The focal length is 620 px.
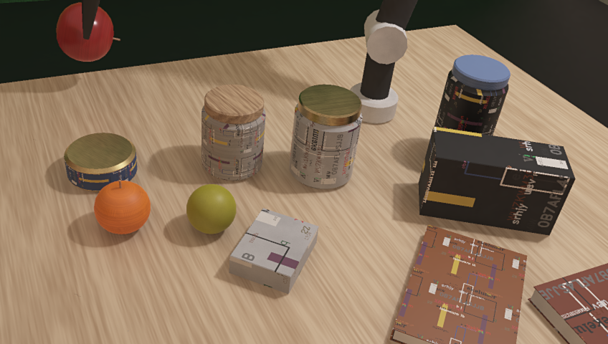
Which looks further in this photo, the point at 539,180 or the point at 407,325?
the point at 539,180

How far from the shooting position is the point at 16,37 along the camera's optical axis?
2499 mm

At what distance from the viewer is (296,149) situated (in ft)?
2.57

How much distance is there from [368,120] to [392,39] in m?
0.13

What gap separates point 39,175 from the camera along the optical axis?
30.38 inches

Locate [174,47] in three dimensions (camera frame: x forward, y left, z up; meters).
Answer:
(2.564, 0.533, 0.513)

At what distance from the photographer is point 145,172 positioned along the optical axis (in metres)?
0.80

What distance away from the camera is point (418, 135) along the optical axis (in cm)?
93.2

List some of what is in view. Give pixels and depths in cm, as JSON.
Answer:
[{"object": "jar", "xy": [325, 136], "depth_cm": 74.9}, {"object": "box", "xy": [494, 180], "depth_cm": 73.8}, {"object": "can", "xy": [100, 160], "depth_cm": 75.1}, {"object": "book", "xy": [461, 292], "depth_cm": 66.1}]

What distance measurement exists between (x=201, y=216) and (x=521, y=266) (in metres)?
0.36

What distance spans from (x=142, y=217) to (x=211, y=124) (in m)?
0.14

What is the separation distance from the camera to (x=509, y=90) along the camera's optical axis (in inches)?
42.29

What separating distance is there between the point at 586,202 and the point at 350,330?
412 mm

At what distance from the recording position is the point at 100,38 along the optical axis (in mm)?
875

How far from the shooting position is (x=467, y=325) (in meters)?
0.63

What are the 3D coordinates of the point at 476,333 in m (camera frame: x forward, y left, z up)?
(0.619, -0.172, -0.161)

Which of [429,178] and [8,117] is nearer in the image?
[429,178]

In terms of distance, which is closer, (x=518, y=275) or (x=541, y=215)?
(x=518, y=275)
